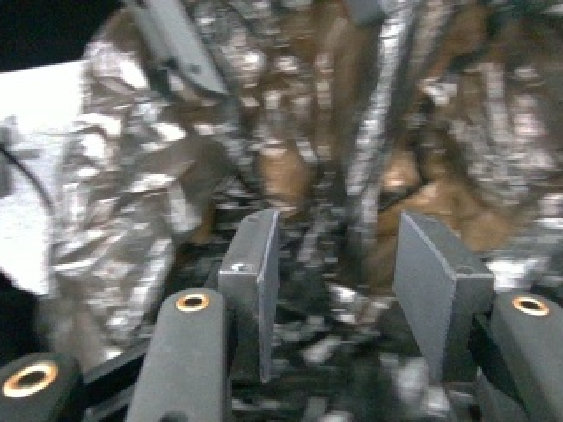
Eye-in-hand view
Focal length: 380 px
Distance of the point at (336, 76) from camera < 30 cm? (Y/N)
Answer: Y
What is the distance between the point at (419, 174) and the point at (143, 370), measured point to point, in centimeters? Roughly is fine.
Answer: 19 cm
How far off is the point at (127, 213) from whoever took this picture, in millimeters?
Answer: 109 mm
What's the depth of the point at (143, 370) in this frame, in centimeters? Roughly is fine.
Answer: 5 cm
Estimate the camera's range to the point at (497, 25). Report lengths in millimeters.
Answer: 163 mm
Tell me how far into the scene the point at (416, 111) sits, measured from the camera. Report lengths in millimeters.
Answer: 211 mm
